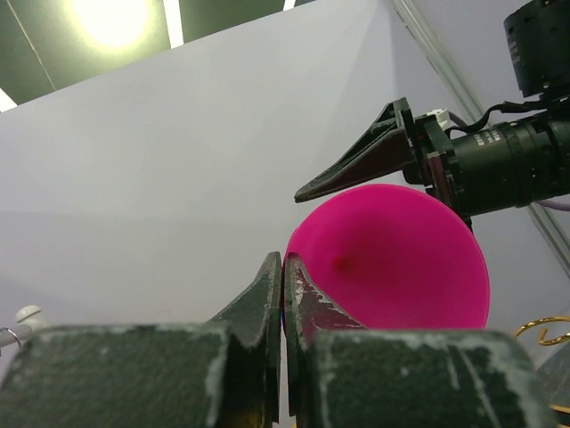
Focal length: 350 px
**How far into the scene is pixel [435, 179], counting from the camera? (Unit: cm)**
roughly 20.8 centimeters

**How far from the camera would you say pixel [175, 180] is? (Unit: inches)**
roughly 25.6 inches

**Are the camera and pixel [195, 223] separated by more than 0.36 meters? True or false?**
true

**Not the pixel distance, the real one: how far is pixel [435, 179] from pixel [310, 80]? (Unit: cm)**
roughly 61.4 centimeters

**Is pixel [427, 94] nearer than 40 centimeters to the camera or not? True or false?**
false

